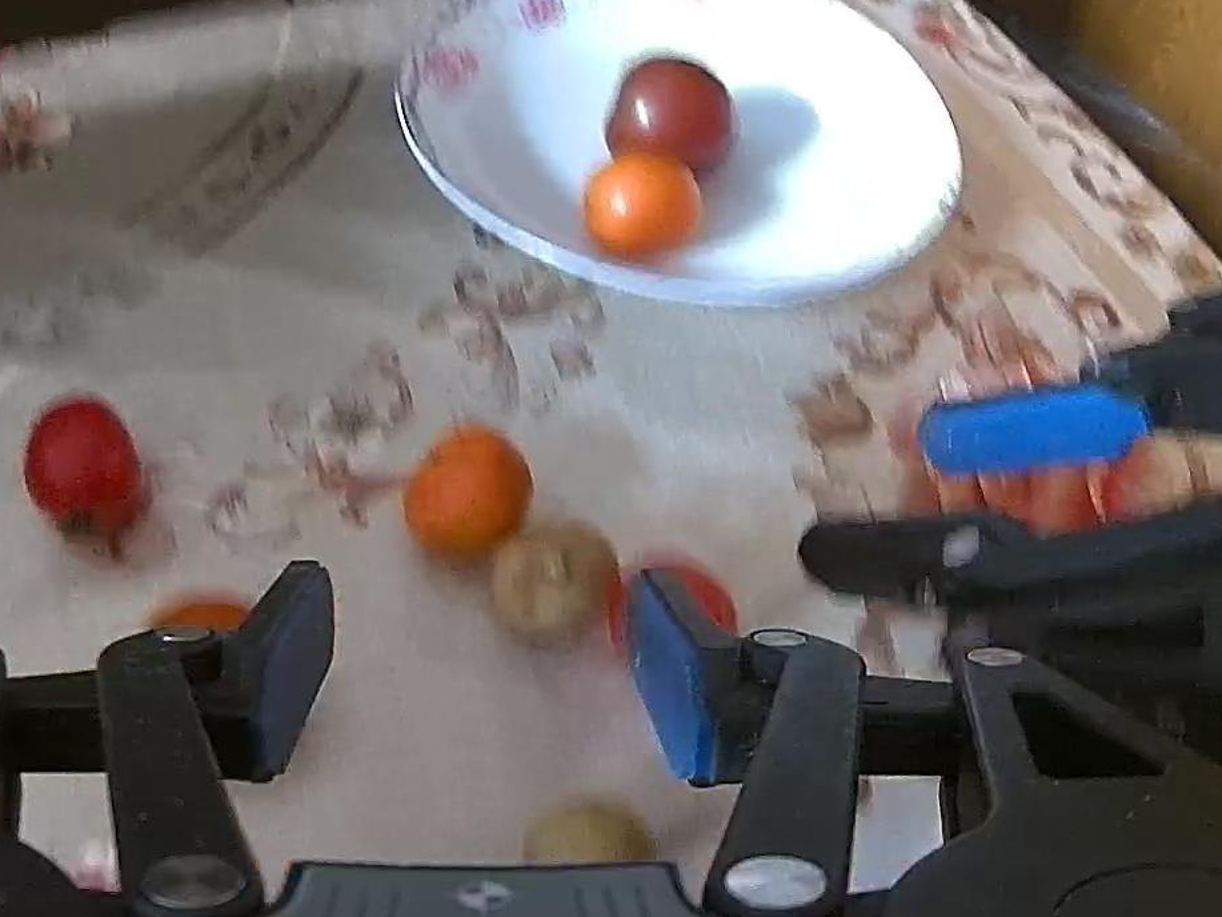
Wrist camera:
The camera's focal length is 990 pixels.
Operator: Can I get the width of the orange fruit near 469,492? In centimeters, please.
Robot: 2.7 centimetres.
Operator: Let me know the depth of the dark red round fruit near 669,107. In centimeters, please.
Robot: 29.2 centimetres.
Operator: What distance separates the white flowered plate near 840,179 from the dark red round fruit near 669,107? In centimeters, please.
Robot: 7.3 centimetres.
